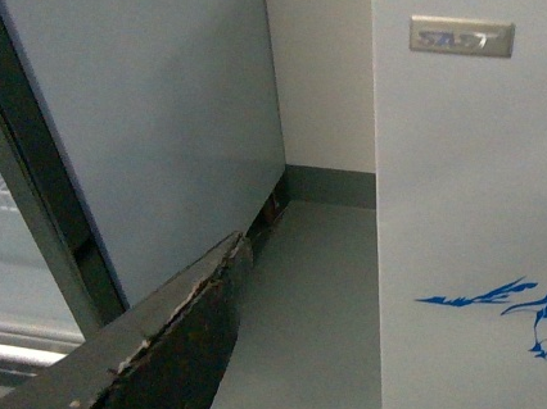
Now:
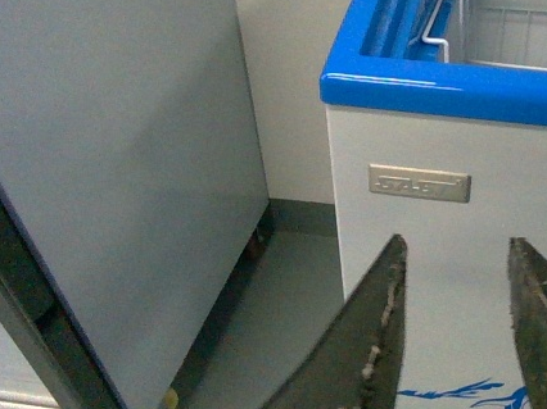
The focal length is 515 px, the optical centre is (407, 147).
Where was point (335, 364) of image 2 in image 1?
on the gripper
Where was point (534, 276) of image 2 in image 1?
on the gripper
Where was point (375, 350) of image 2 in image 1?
on the gripper
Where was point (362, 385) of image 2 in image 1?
on the gripper
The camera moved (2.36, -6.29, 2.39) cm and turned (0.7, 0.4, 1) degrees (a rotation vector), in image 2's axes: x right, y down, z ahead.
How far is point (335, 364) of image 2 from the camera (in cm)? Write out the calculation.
Match in image 1: it moves with the camera, so can't triangulate
Depth: about 6.6 cm
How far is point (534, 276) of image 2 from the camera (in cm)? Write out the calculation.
Match in image 1: it moves with the camera, so can't triangulate
Depth: about 8.5 cm
